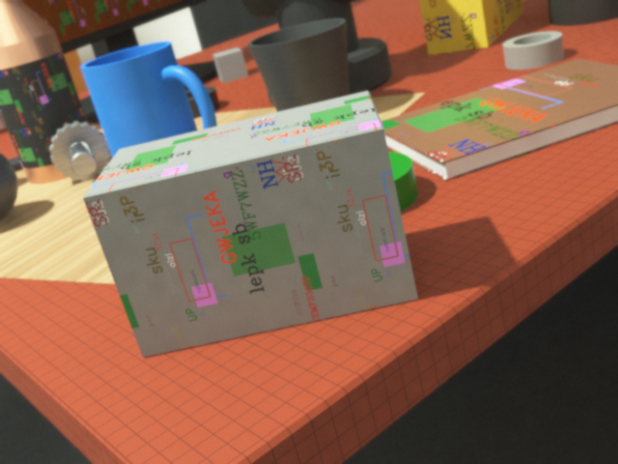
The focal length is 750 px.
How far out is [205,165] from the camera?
0.304 metres

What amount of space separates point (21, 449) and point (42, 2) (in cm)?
124.7

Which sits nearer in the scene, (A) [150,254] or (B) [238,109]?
(A) [150,254]

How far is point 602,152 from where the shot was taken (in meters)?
0.430

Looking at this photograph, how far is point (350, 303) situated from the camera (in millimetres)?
326

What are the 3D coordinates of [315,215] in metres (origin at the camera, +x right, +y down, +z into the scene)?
(0.003, -0.007, 0.310)

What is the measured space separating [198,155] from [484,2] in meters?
0.502

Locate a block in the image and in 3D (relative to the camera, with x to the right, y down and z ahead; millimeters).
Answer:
(230, 65), at (-94, -198, 896)

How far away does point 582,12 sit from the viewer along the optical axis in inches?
28.84

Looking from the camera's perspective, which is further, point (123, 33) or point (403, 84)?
point (123, 33)

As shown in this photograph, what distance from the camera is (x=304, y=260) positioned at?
1.043 feet

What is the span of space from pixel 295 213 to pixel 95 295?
158 mm

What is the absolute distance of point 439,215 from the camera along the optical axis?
0.403 metres

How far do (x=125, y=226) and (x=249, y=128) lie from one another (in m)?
0.074

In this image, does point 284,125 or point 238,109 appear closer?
point 284,125

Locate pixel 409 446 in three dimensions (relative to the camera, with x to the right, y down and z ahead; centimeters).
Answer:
(19.3, 41.0, 144.4)

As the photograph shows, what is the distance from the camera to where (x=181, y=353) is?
1.091 ft

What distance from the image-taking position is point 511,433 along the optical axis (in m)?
1.411
